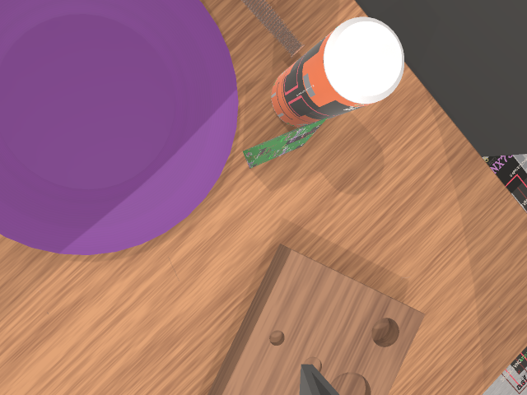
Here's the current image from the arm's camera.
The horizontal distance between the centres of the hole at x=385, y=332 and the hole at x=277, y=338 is 9.6 centimetres.
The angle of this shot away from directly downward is 14 degrees.
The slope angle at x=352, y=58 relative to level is 0 degrees.
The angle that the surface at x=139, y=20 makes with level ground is 18 degrees.
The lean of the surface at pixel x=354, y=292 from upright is 90 degrees.
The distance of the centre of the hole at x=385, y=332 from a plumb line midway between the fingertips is 21.4 centimetres.
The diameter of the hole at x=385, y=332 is 2.6 centimetres.
